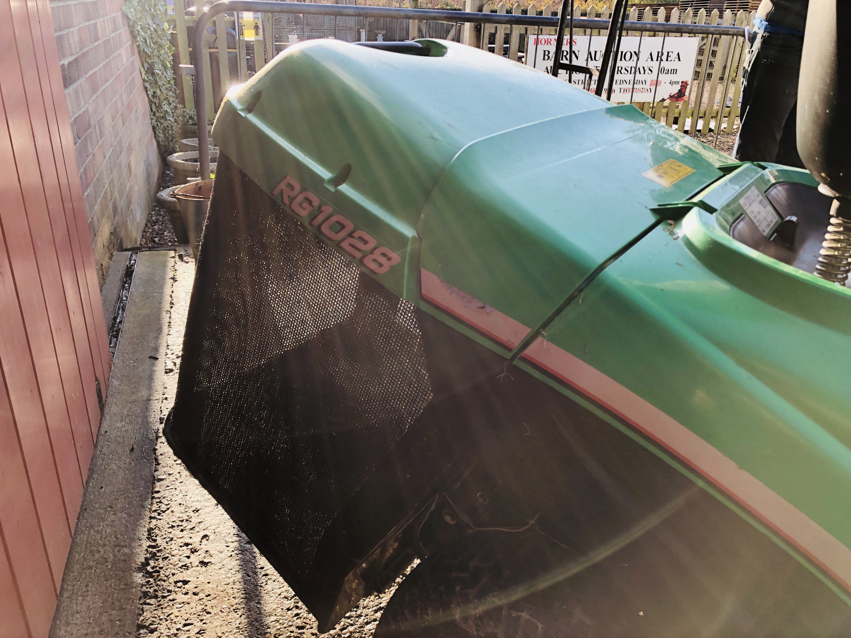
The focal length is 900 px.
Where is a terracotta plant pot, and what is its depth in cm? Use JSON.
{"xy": [194, 208], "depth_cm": 433.2}
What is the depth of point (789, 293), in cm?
217.0
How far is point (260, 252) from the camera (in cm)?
253.1
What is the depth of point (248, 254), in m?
2.558
